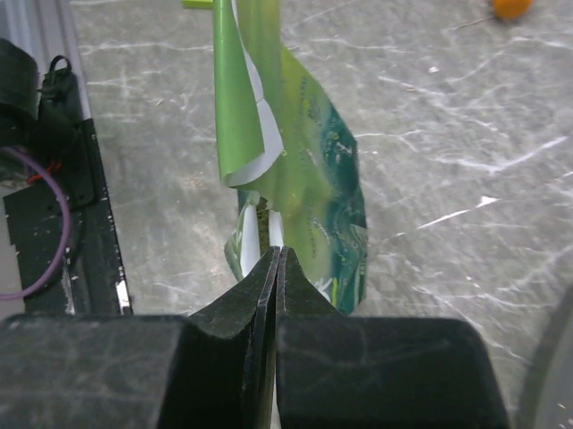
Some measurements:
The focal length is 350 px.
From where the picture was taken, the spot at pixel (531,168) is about 398 mm away.
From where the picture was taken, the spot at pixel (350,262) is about 282 mm away.
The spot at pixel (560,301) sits 362 mm from the camera.
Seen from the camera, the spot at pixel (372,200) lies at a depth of 403 mm.
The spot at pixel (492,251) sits 379 mm from the camera.
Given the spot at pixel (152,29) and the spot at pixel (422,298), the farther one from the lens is the spot at pixel (152,29).
